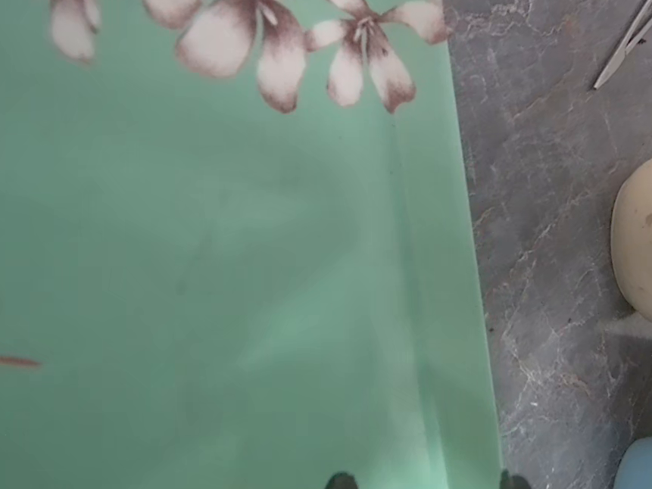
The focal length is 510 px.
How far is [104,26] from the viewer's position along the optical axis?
11.4cm

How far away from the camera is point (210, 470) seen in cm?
12.7

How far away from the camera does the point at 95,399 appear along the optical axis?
0.115 m

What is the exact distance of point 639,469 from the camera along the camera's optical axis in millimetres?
222

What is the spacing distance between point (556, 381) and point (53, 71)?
0.199m

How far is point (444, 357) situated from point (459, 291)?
0.069 feet

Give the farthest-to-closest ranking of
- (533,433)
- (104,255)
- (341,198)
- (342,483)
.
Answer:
(533,433)
(341,198)
(104,255)
(342,483)

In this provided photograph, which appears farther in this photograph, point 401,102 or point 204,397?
point 401,102

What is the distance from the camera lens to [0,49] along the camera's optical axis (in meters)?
0.106

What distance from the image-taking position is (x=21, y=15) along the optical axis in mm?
107

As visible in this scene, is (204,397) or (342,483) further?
(204,397)

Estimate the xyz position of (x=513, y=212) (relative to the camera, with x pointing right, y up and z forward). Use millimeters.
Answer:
(75, 12, 191)

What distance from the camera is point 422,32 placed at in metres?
0.145

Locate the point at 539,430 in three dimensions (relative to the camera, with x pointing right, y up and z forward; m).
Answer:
(0.088, -0.071, 0.199)

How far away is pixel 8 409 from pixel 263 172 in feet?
0.214

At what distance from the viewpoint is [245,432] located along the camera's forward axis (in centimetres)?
13.1

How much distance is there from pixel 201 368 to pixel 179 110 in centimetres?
5.5

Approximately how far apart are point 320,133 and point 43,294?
0.230 ft

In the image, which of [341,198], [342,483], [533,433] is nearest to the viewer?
[342,483]

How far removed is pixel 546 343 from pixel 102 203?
170 millimetres

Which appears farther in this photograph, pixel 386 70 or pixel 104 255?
pixel 386 70

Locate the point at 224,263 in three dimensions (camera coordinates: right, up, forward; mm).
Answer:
(-22, -4, 128)

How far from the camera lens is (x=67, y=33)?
0.111m
